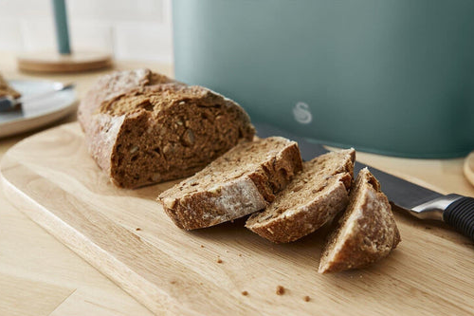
Q: In this picture, how far from the camera is the loaf of bread at x=164, y=133?
A) 16.7 in B) 23.6 in
A: A
Q: Which object lies further away from the lens, the point at x=214, y=63 or the point at x=225, y=279?
A) the point at x=225, y=279 B) the point at x=214, y=63
A: B
Q: The wooden cutting board at x=254, y=268 is how far from the camera?
A) 19.9 in B) 13.0 in
A: B
Q: Looking at this photo, what's the depth of the point at x=393, y=58?
A) 9.0 in B) 4.6 in C) 17.5 in
A: C
Q: Estimate the camera's range to the point at x=37, y=272.
A) 13.2 in B) 9.1 in
A: A
Q: How far is the loaf of bread at x=164, y=133 to the wooden cutting board at x=254, y=268?
A) 3.1 in B) 18.0 in C) 5.6 in D) 10.1 in
A: C
